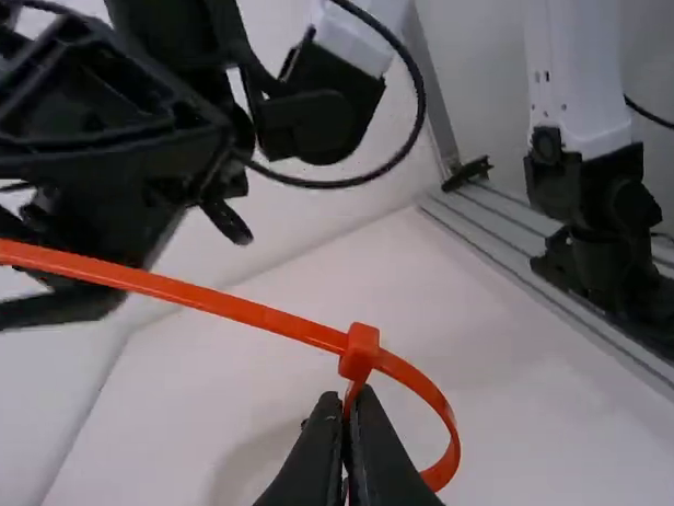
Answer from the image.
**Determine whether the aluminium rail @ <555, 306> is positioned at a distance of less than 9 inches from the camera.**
No.

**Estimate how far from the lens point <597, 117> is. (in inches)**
12.7 inches.

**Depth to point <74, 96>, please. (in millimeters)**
147 millimeters.

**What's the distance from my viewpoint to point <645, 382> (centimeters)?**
35.4 centimeters.

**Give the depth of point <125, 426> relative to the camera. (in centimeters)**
62.0 centimeters.

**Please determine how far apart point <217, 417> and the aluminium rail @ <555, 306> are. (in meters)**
0.434 meters.

